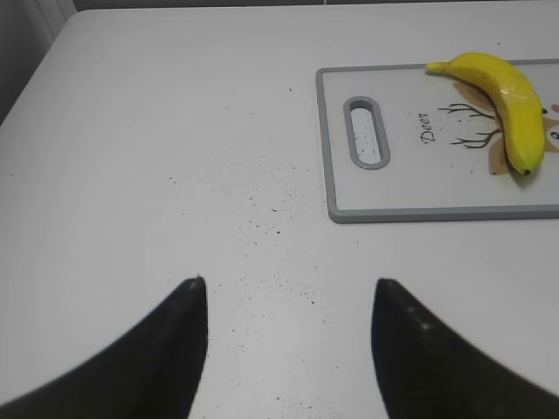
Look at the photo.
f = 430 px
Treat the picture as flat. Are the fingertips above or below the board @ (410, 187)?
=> Below.
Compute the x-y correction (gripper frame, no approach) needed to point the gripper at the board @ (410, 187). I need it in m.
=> Right: 0.120 m / down: 0.065 m.
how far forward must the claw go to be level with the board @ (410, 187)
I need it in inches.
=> About 11.6 in.
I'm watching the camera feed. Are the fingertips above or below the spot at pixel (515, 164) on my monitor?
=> Below.
